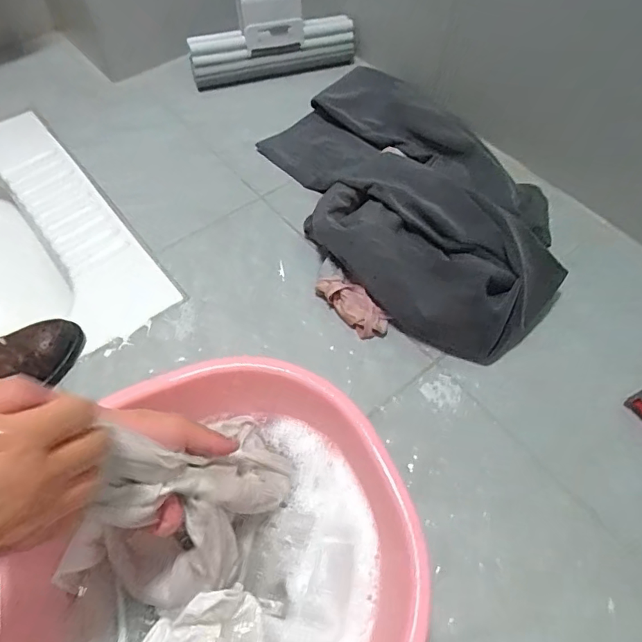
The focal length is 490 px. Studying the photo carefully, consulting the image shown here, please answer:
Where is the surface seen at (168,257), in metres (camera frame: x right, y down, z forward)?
(-0.231, -0.096, 0.738)

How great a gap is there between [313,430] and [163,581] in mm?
194

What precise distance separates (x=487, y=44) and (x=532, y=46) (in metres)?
0.08

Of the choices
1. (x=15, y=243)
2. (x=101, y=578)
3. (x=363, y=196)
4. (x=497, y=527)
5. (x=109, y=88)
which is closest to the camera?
(x=101, y=578)

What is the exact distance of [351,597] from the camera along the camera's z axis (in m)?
0.43

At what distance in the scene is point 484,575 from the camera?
1.695 ft

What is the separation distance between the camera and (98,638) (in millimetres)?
421

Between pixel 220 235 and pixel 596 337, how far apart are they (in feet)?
1.84

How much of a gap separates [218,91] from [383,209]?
1.565ft

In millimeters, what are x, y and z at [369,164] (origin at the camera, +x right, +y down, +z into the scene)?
(83, -265, 825)

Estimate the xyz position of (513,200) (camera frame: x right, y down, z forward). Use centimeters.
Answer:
(28.5, -17.8, 72.1)

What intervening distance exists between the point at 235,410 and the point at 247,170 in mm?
489

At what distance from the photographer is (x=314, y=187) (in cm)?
82.9

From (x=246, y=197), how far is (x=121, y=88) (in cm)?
40.2

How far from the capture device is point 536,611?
1.619ft

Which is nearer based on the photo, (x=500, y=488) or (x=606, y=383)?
(x=500, y=488)

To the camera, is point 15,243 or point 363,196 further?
point 15,243

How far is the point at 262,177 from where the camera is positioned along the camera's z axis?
0.85m

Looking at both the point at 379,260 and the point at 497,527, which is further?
the point at 379,260

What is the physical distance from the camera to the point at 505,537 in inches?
21.12

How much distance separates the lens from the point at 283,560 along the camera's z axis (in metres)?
0.45

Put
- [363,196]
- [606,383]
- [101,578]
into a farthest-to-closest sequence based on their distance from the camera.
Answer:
[363,196], [606,383], [101,578]

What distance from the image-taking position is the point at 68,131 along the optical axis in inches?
37.61
